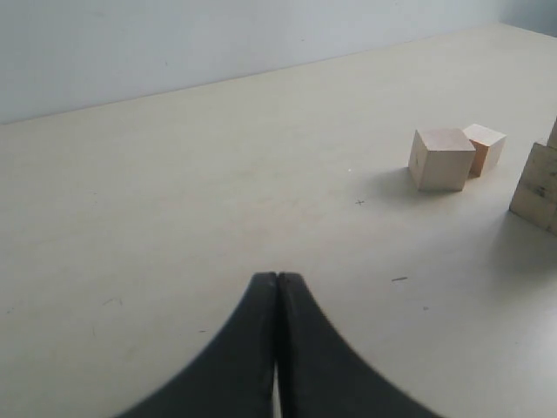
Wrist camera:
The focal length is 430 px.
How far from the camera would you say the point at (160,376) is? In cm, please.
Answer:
28.2 centimeters
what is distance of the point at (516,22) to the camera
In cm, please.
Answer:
98.0 centimeters
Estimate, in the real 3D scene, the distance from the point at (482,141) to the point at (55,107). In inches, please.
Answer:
22.0 inches
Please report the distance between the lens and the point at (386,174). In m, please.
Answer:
0.462 meters
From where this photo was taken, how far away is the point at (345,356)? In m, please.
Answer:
0.077 meters
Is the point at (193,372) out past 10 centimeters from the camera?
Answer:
No
